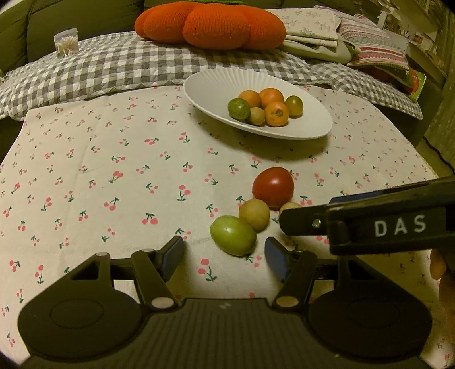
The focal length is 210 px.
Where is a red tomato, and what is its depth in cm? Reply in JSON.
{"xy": [273, 186], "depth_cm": 18.0}
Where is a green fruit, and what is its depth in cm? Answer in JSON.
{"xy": [234, 236], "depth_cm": 15.1}
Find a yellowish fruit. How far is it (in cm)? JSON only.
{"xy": [255, 212], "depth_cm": 16.9}
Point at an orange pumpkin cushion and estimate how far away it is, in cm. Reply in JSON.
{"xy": [213, 26], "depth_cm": 30.3}
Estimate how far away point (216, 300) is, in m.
0.062
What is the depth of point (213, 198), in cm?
19.7
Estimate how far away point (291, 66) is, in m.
0.415
